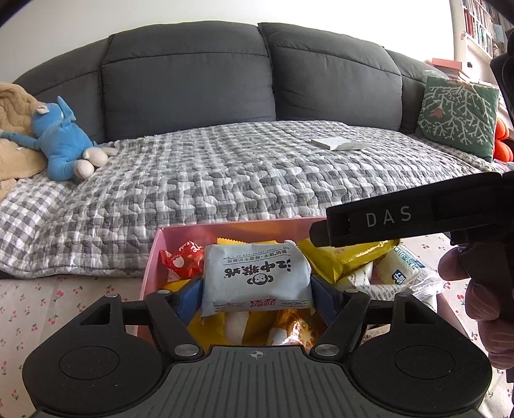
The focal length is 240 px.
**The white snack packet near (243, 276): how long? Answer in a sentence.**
The estimate for the length of the white snack packet near (243, 276) is 6.2 centimeters.

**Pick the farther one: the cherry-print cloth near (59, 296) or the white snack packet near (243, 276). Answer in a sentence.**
Depth comparison of the cherry-print cloth near (59, 296) and the white snack packet near (243, 276): the farther is the cherry-print cloth.

